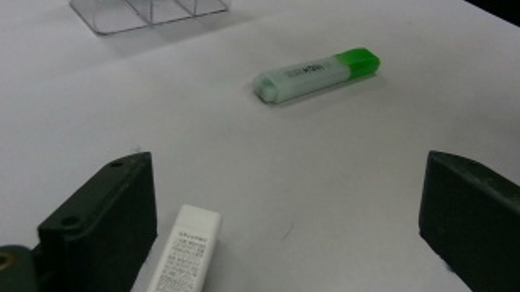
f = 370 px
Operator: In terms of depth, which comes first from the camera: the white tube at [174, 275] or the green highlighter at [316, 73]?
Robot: white tube
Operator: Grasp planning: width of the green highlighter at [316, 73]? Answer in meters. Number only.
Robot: 0.024
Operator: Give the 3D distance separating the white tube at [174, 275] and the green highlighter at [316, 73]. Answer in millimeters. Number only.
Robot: 185
